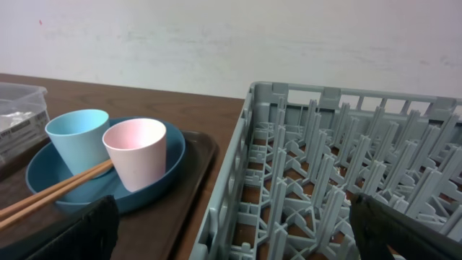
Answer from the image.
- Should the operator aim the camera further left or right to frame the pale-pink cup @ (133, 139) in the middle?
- Left.
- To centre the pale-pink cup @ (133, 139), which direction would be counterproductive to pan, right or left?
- Right.
